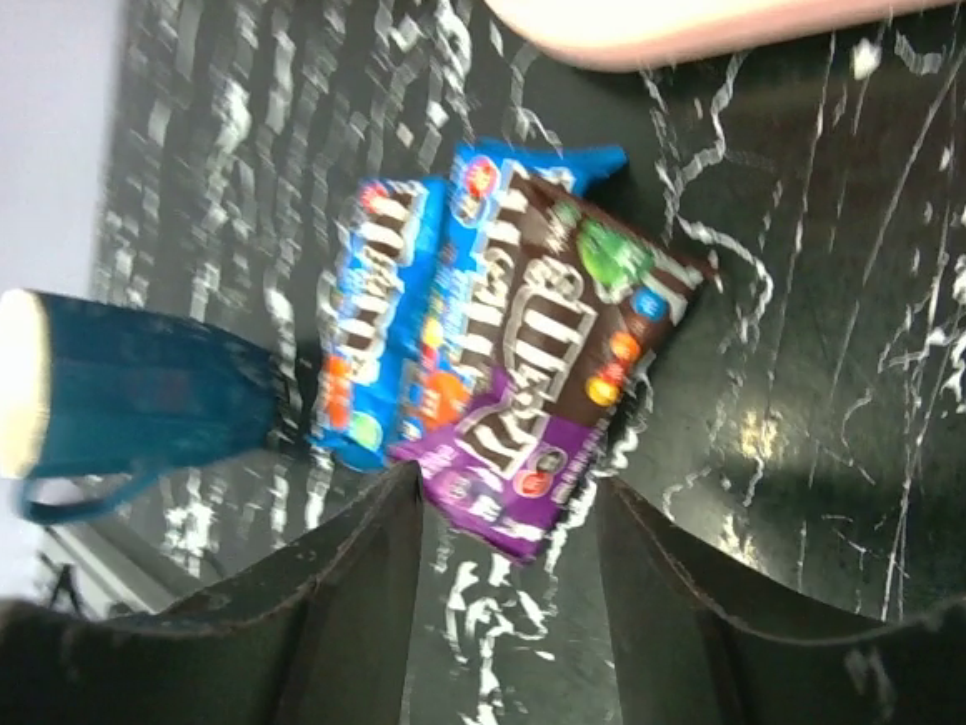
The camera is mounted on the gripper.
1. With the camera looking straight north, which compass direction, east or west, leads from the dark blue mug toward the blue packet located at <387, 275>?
east
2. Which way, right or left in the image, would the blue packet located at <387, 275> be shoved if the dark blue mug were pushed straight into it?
right
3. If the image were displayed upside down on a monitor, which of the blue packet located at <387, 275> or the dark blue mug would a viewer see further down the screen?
the blue packet
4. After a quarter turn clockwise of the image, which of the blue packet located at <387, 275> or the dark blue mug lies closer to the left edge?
the dark blue mug
